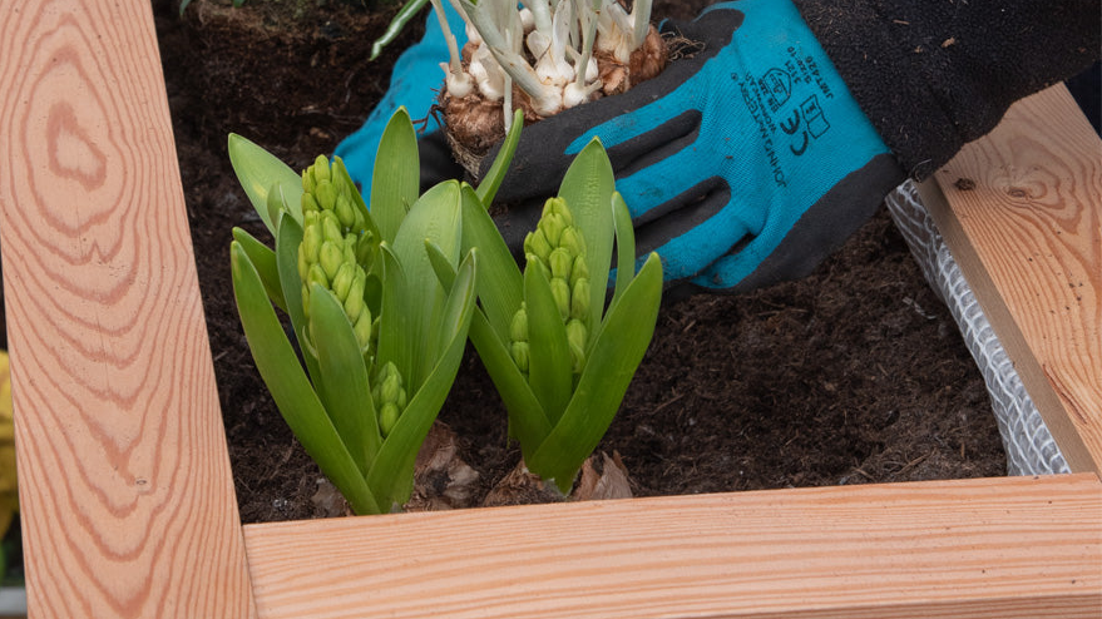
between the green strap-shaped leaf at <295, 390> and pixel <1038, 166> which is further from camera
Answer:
pixel <1038, 166>
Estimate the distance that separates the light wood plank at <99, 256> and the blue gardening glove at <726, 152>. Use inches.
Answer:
11.3 in
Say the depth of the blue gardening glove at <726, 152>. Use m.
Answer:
1.107 m
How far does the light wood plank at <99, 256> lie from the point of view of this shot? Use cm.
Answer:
106.9 cm
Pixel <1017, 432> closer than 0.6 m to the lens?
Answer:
no
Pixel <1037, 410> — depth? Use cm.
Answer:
106.0 cm
